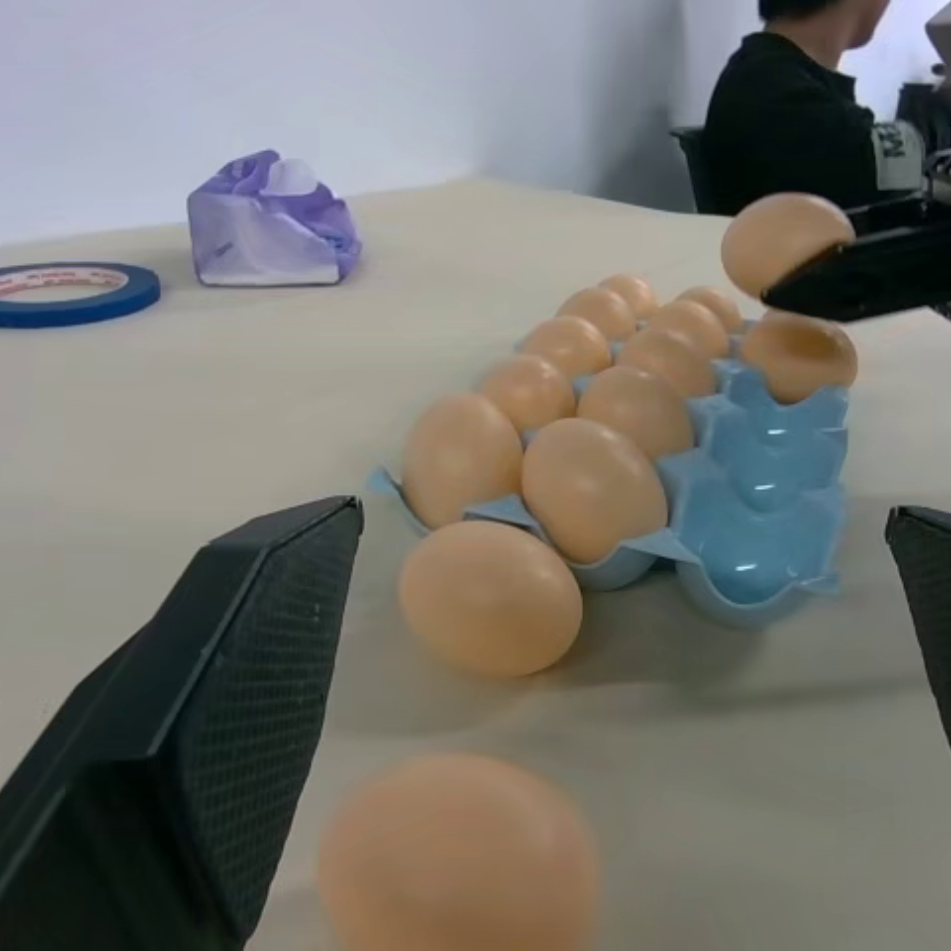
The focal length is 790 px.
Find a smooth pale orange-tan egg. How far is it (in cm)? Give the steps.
Location: (460, 852)
Opposite edges: (319, 852), (595, 852)
Size in pixels = 595 − 319 = 276 px
Real size ≈ 4.8 cm
Distance = focal length × real size / size in pixels = 790 × 4.8 / 276 = 13.7 cm
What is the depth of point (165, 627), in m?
0.066
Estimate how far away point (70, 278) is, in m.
0.490
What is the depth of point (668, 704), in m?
0.197
